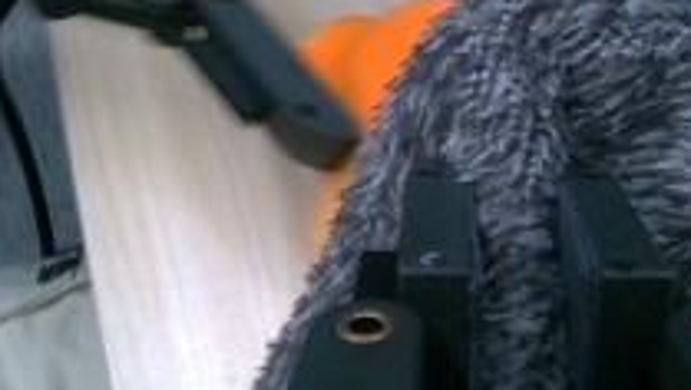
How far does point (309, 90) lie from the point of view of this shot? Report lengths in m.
0.142 meters.
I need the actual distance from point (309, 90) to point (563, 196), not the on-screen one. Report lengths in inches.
2.6 inches.
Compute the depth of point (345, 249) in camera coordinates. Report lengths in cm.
10.5 centimeters.
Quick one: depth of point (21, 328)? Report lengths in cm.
36.5 centimeters.
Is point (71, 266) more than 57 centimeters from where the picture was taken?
No.
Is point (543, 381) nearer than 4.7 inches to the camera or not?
Yes.
